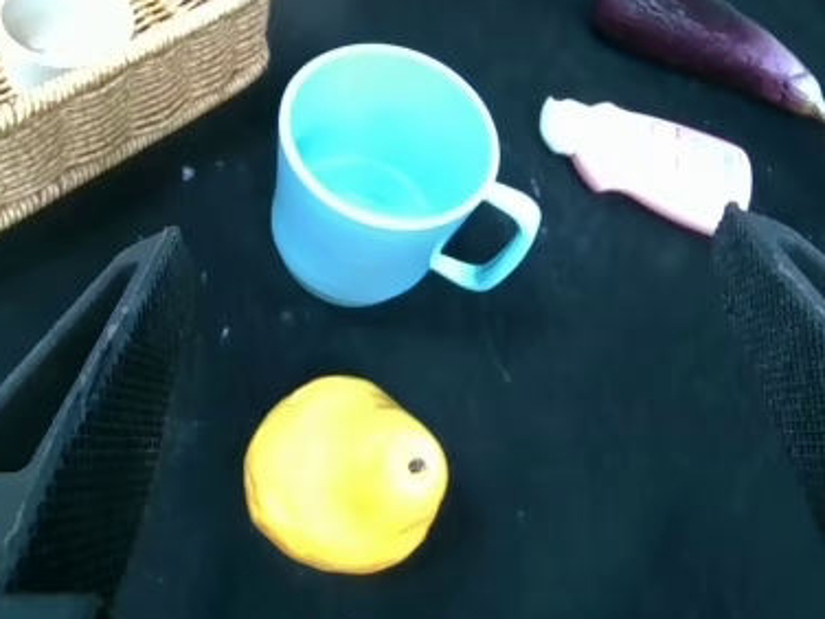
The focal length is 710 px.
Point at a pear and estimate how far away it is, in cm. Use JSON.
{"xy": [343, 473], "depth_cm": 22.9}
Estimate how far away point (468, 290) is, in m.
0.342
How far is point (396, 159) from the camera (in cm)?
31.9
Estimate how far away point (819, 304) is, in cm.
9.5
